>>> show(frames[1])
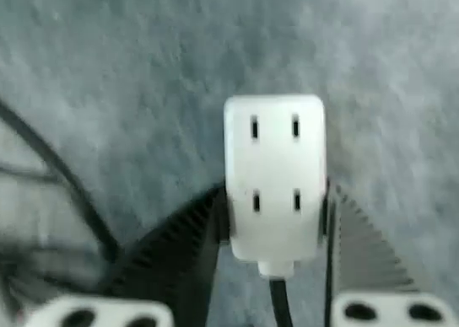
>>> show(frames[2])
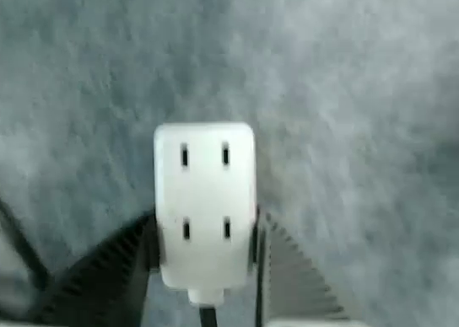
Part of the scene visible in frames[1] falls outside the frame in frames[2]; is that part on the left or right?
left

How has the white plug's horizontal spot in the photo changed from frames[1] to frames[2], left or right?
left

